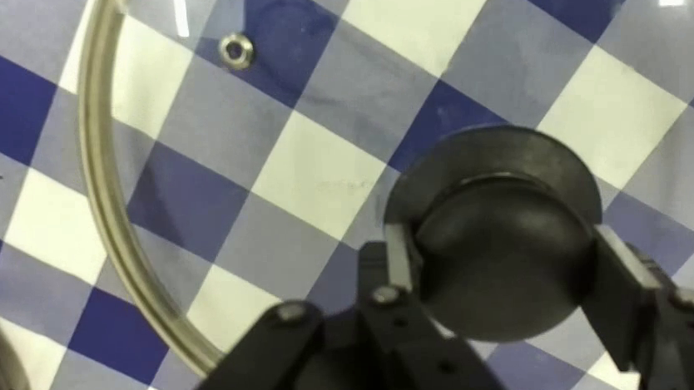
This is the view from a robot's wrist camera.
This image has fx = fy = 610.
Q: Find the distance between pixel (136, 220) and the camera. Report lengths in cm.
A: Pixel (136, 220) sits about 26.9 centimeters away.
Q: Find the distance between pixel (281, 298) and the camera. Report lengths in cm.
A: Pixel (281, 298) sits about 27.6 centimeters away.
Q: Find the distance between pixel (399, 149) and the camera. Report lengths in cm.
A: Pixel (399, 149) sits about 24.4 centimeters away.
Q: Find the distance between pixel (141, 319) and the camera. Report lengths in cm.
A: Pixel (141, 319) sits about 28.9 centimeters away.
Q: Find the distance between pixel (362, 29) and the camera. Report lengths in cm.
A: Pixel (362, 29) sits about 22.8 centimeters away.
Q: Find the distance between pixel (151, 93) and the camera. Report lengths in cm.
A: Pixel (151, 93) sits about 24.7 centimeters away.
